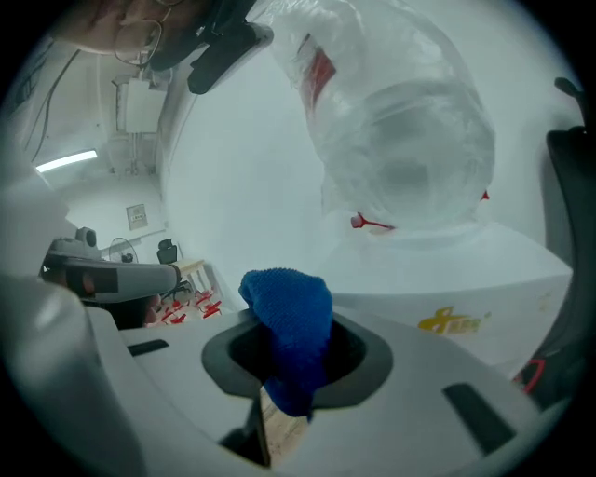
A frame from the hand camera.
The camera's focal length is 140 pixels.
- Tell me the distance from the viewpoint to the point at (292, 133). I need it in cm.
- Somewhere near 37.1cm.
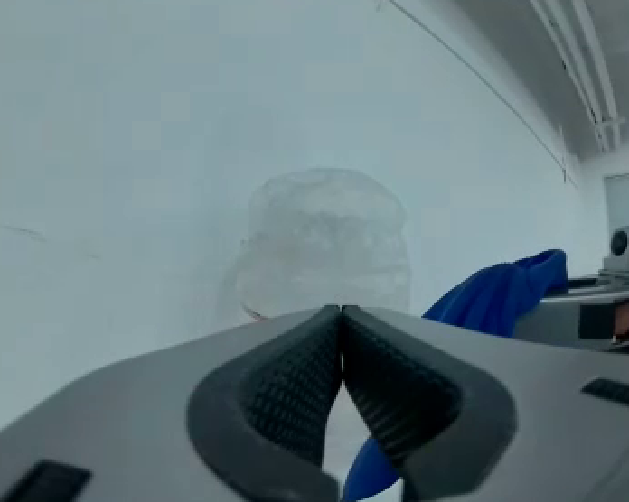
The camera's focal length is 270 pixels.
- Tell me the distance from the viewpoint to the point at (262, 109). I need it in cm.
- Somewhere near 47.8cm.
